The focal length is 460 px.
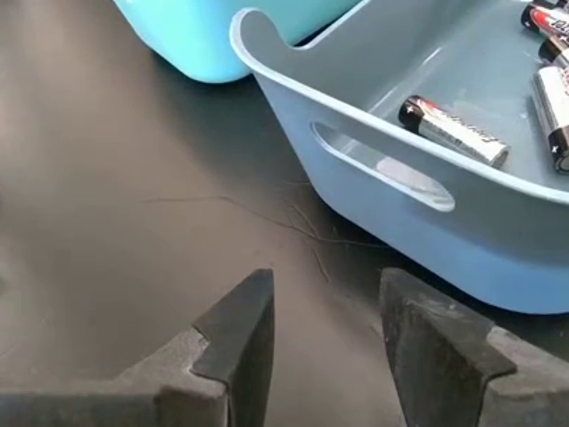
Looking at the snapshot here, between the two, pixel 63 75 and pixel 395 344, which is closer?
pixel 395 344

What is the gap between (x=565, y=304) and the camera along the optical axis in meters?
0.14

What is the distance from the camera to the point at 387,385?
0.15 m

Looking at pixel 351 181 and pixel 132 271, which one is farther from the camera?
pixel 132 271

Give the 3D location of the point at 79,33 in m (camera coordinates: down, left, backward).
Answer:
(-0.140, 0.159, -0.348)

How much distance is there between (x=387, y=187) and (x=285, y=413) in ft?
0.27

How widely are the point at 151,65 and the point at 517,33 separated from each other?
0.713 ft

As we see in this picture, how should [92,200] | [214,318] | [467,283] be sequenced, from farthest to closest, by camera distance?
[92,200]
[467,283]
[214,318]

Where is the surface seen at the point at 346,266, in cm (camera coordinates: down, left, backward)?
(2.1, -2.4, -17.9)

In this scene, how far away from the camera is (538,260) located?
0.387ft

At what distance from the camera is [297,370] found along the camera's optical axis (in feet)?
0.52

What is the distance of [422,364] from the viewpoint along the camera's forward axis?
3.13 inches

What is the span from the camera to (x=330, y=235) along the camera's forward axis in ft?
0.62

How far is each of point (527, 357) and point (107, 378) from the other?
15.5 cm

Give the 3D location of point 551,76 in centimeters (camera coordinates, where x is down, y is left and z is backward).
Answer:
(-6.0, -11.7, -19.9)

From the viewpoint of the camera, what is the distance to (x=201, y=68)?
25.2cm

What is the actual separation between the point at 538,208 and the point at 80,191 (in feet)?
0.70

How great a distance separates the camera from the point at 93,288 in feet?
0.65

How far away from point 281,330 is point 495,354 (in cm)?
11.1

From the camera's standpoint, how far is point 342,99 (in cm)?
20.6

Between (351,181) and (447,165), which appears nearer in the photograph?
(447,165)

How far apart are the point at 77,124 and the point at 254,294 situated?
0.23 metres

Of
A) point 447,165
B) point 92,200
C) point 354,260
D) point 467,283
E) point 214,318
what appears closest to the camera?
point 214,318
